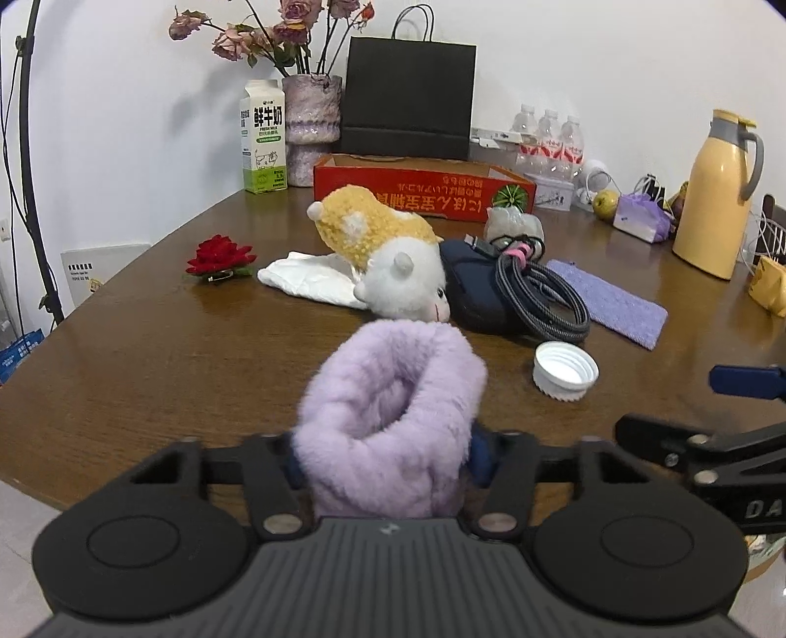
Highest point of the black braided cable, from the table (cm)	4
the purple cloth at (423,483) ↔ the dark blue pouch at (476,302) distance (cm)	17
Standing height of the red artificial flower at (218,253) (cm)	4
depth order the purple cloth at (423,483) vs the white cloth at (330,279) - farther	white cloth
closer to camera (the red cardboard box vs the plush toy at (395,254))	plush toy
